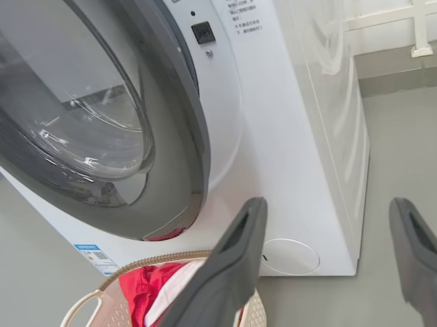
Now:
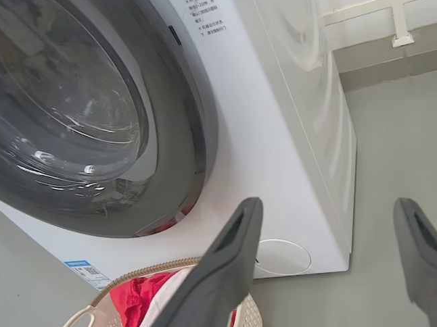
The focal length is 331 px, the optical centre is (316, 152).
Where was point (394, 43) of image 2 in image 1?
[413, 53]
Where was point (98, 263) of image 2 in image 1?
[107, 250]
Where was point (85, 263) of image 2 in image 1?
[95, 248]
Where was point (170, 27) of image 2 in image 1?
[203, 24]
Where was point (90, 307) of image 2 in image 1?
[99, 291]
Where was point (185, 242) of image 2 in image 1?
[195, 235]
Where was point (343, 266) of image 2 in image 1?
[351, 271]
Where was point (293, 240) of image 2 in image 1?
[304, 241]
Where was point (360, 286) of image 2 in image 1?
[366, 292]
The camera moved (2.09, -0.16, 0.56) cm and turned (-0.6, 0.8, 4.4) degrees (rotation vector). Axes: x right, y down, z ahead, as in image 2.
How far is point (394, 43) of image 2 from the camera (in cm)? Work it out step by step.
Same point in image 1: (413, 53)
Lens distortion: small
Corrected for the turn = (413, 53) rotated by (0.6, -0.8, -4.4) degrees = (400, 43)
Disparity in x = 400 - 394 = 6 px, too small to triangulate
Depth by eye ≈ 112.6 cm
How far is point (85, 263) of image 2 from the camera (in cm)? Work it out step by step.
Same point in image 1: (95, 248)
Lens distortion: too large to triangulate
Depth by eye ≈ 68.0 cm
